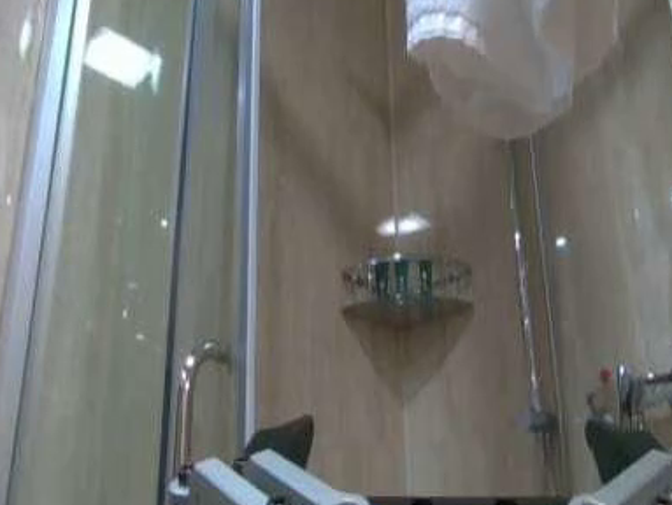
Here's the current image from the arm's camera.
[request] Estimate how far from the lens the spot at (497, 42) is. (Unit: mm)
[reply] 452mm
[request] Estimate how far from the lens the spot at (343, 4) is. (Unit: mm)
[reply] 1415mm
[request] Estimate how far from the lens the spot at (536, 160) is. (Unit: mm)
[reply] 1091mm
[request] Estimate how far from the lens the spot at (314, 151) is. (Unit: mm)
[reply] 1260mm
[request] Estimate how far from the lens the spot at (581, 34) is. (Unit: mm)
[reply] 450mm
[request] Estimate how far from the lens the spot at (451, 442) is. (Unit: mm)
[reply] 1198mm
